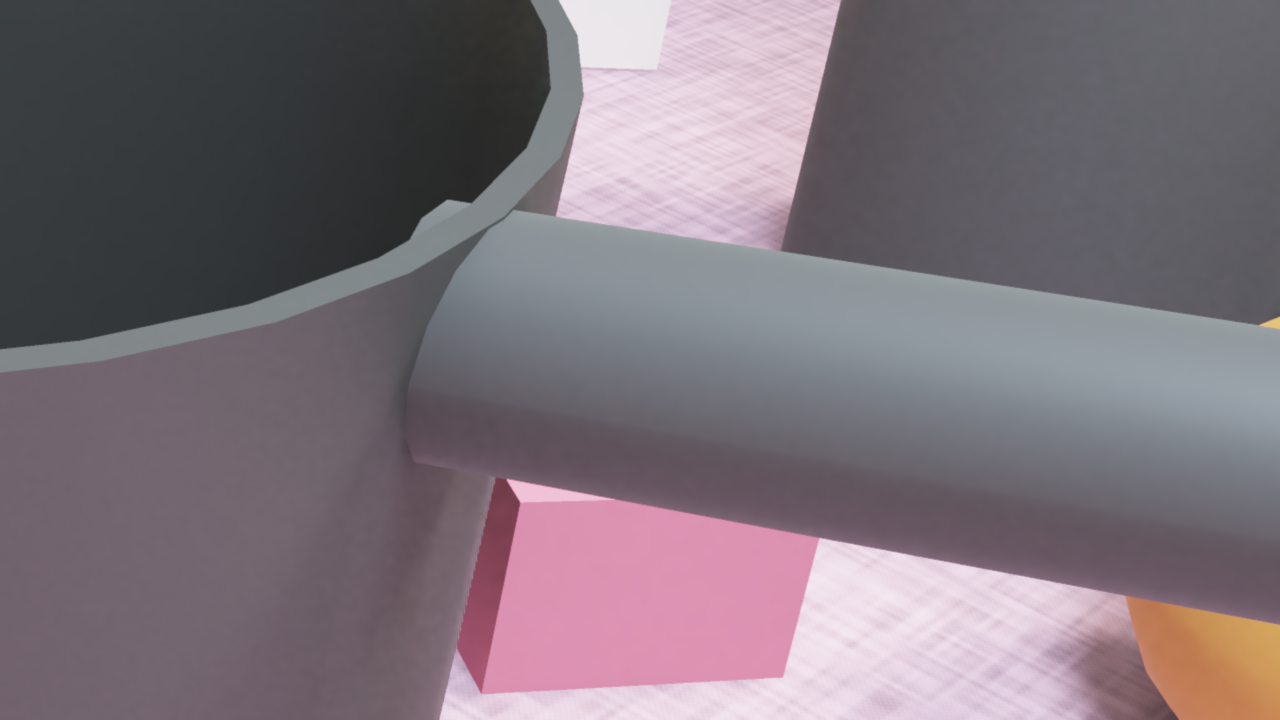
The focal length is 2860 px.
(1) How far is the point at (x=638, y=630) from where the picture was taken in centimeters? No need to be exact. Return JSON.
Solution: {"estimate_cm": 34}
(2) What's the camera's distance to the point at (x=882, y=418) in centimeters? No need to be exact. Return JSON.
Solution: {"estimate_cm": 21}
(3) Depth comparison between the point at (x=432, y=423) and the point at (x=129, y=300): which is farther? Return JSON.
Solution: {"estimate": "point at (x=129, y=300)"}
(4) Determine whether the point at (x=229, y=104) is positioned at a distance of less than 15 cm from the camera. Return JSON.
Solution: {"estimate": false}
(5) How far away from the viewer does the point at (x=1092, y=333) sit in centimeters? No need to be exact. Return JSON.
Solution: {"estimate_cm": 21}
(6) Could you estimate how far the point at (x=1047, y=584) is from the camera in centimeters? No need to be exact. Return JSON.
Solution: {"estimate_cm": 39}
